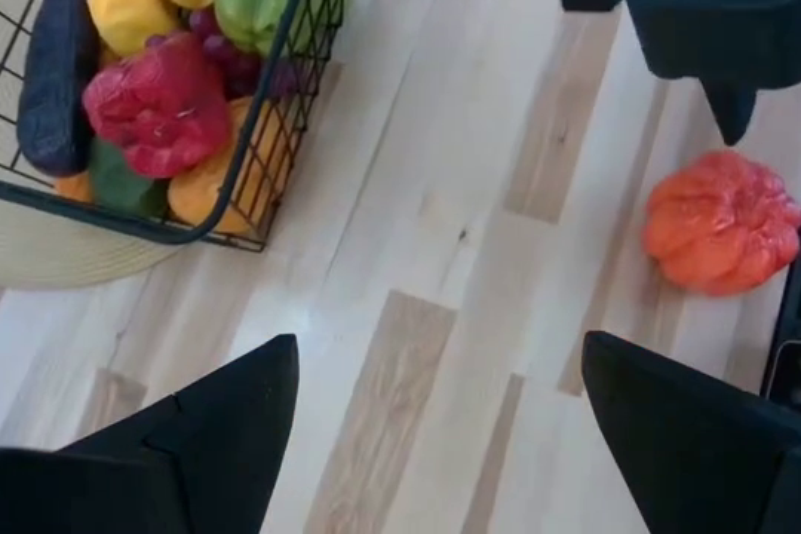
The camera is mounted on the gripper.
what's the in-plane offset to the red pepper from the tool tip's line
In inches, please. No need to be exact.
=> 5 in left, 2 in up
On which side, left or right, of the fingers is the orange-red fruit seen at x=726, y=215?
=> Right
